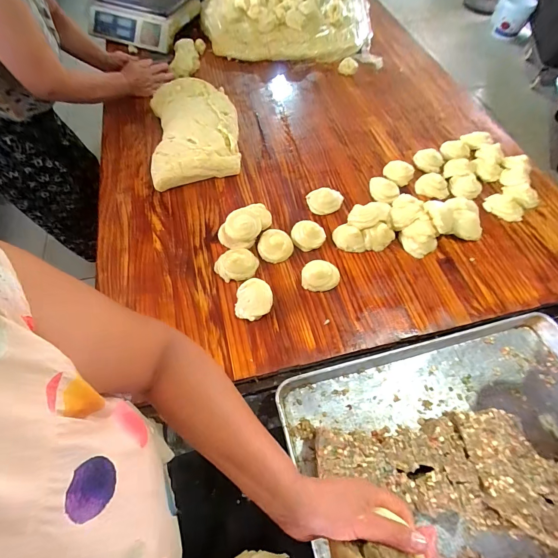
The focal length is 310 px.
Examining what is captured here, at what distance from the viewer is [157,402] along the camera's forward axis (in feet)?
1.065

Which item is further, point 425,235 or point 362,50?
point 362,50

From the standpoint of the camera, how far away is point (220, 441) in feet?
1.006

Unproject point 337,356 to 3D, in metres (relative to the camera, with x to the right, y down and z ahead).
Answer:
(0.117, 0.153, 0.624)

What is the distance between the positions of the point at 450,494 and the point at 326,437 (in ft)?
0.668

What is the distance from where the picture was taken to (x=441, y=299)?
693 mm

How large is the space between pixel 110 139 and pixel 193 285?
0.554 metres

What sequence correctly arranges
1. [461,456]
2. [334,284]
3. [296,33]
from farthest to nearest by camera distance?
[296,33] > [334,284] > [461,456]

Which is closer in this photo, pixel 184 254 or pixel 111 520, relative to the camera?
pixel 111 520

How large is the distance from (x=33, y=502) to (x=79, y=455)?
3.0 cm

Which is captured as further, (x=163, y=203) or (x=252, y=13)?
(x=252, y=13)

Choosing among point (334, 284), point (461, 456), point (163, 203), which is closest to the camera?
point (461, 456)

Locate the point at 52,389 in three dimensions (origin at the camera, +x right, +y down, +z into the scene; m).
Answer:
(-0.140, 0.069, 0.194)

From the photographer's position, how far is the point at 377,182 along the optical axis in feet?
2.787

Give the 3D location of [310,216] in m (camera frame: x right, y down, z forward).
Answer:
(0.080, -0.157, 0.796)

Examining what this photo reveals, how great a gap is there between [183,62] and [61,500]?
1.279 metres

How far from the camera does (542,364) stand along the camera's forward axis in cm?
65.2

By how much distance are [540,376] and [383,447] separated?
388mm

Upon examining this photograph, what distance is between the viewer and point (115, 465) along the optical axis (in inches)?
8.77

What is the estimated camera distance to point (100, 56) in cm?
96.0

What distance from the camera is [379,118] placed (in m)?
1.014

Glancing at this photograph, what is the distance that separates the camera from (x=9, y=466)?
0.546 ft

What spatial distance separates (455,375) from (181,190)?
0.766 meters
